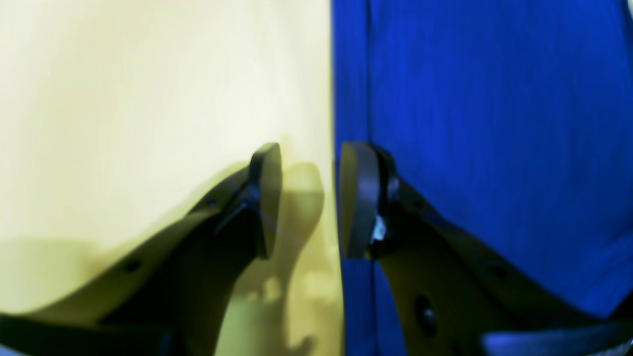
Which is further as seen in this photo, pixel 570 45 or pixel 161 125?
pixel 570 45

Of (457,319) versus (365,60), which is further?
(365,60)

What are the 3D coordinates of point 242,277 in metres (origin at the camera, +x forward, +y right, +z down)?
(0.128, -0.038, 0.046)

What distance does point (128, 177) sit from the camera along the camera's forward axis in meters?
0.111

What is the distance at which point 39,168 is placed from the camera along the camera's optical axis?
0.328 feet

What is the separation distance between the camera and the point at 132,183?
112mm

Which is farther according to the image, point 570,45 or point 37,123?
point 570,45

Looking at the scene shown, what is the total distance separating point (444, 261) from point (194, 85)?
123mm

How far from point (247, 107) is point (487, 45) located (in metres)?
0.159

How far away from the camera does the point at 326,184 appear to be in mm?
148

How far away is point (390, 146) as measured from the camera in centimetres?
14.9

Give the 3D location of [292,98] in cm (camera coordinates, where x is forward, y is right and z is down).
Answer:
(14.2, -1.5, -4.4)

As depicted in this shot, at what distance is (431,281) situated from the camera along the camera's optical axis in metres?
0.071

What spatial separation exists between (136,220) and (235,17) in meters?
0.105

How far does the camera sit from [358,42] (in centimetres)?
15.5

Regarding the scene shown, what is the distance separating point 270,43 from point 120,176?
9.3 centimetres

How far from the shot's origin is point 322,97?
0.148 metres

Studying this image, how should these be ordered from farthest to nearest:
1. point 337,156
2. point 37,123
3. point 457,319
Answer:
point 337,156
point 37,123
point 457,319

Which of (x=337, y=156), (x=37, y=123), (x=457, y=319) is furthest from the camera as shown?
(x=337, y=156)

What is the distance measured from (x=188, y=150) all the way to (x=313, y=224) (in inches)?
2.78

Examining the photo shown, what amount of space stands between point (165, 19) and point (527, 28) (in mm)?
220

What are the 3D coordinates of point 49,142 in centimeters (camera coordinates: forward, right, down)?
(10.2, -10.5, -1.5)

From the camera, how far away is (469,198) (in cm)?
15.7
